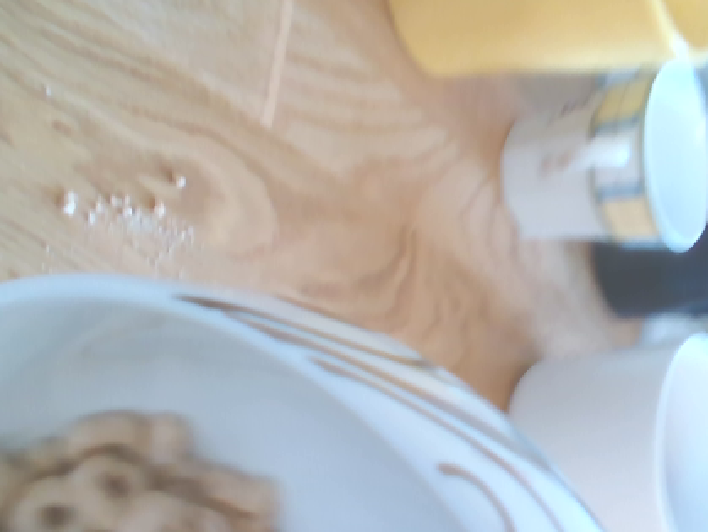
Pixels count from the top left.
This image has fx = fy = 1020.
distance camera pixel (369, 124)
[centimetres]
about 40.4 cm
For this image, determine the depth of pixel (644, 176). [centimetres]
about 43.4 cm
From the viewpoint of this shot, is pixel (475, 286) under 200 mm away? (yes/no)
no
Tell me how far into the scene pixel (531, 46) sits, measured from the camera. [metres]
about 0.397 m
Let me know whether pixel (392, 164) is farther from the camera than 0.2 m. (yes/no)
yes
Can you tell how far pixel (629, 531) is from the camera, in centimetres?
about 43.4 cm
